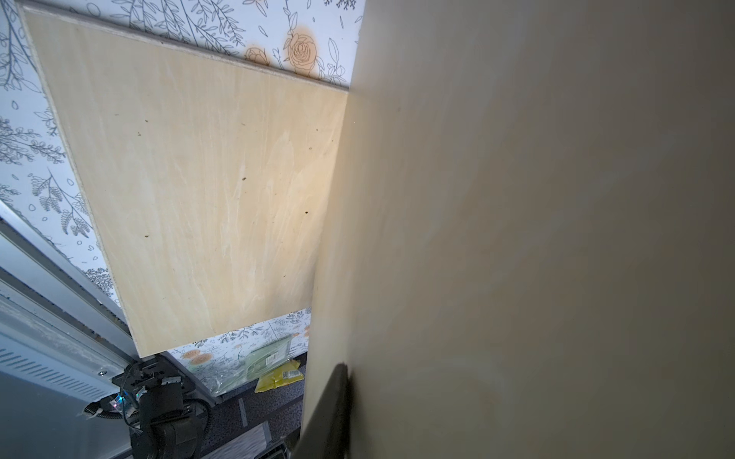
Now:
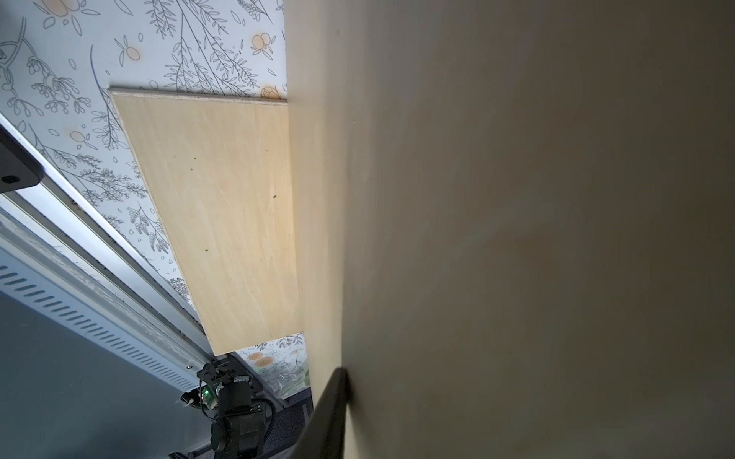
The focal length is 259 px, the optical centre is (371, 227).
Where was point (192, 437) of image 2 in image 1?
[92, 451]
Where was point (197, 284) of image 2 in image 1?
[127, 275]
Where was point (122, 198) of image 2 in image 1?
[22, 160]
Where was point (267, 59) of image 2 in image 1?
[260, 13]
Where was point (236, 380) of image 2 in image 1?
[164, 382]
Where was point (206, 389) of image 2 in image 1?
[120, 395]
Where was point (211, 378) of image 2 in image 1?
[132, 382]
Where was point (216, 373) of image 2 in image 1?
[140, 377]
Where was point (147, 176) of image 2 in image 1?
[70, 136]
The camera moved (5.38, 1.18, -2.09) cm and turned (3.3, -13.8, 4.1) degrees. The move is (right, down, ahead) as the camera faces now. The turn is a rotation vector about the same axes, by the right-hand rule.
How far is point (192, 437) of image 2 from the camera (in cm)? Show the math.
In image 1: (92, 451)
Lens distortion: small, but non-square pixels can throw off triangulation
Depth by eye ≈ 70.1 cm
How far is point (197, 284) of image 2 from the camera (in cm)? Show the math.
In image 1: (127, 275)
Lens distortion: small
Corrected for the turn = (127, 275) rotated by (-3.3, 13.8, -4.1) degrees = (226, 294)
Parallax in x = 226 - 197 = 29 px
Pixels from centre = 226 - 371 = -145 px
Depth = (focal length × move right - pixels from centre × move ahead) / parallax = (259 × 5.38 - (-145) × (-2.09)) / 29 = (1393.42 - 303.05) / 29 = 1090.37 / 29 = 37.6 cm
